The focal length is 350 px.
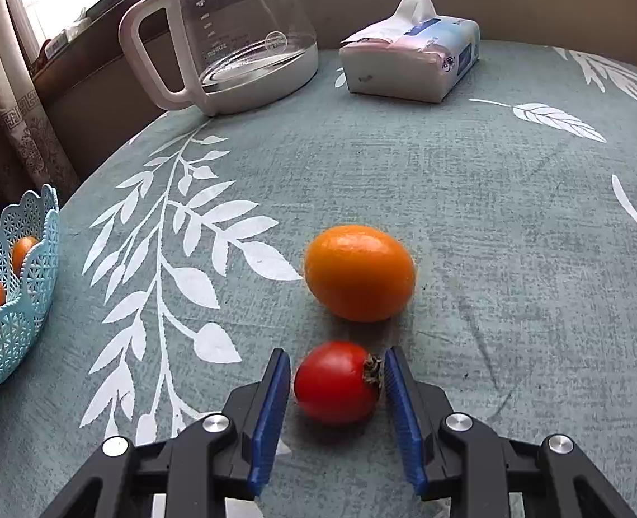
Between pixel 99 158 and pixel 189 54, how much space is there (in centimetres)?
69.0

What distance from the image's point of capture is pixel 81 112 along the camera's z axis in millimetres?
674

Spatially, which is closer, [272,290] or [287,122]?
[272,290]

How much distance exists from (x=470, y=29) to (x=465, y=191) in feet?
0.68

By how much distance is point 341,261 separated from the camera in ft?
0.40

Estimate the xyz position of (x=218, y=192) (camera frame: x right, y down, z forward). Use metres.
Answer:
(-0.068, -0.045, 0.226)

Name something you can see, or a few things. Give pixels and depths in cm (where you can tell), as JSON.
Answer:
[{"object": "orange", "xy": [359, 271], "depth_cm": 12.1}, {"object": "tissue pack", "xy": [409, 60], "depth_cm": 22.8}, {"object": "glass kettle", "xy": [234, 21]}, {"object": "basket", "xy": [35, 265]}, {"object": "red tomato", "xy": [337, 382], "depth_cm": 10.3}]

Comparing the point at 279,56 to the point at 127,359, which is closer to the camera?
the point at 127,359

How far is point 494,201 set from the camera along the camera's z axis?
0.16 meters

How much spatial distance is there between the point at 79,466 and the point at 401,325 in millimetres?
176

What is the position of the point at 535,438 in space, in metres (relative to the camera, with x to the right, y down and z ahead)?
(0.073, 0.061, 0.088)

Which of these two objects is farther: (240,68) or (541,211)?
(240,68)

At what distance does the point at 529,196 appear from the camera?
0.15m

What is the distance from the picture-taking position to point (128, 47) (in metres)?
0.25

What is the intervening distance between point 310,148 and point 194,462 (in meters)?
0.20

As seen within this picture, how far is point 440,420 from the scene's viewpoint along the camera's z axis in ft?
0.25

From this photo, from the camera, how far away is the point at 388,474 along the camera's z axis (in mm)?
98

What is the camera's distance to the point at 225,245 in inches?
7.51
